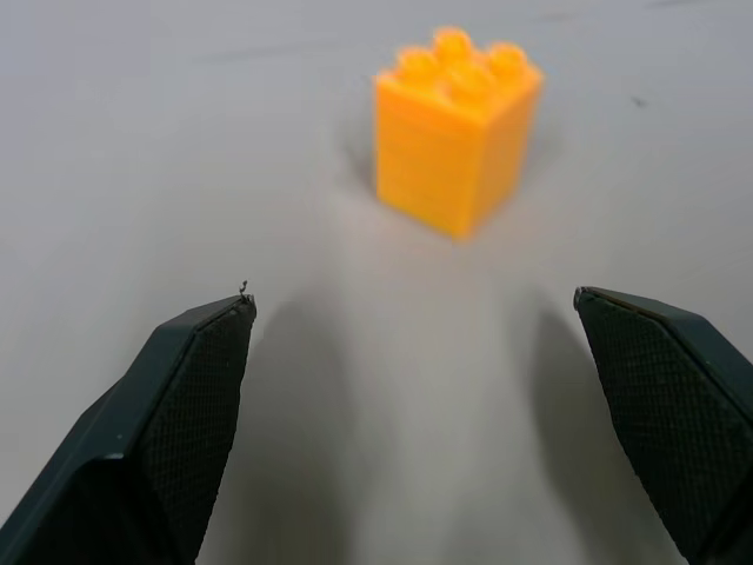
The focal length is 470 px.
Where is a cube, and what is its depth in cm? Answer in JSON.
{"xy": [457, 123], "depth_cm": 10.1}
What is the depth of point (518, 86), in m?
0.105
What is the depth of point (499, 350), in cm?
10.4
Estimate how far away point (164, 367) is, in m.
0.064
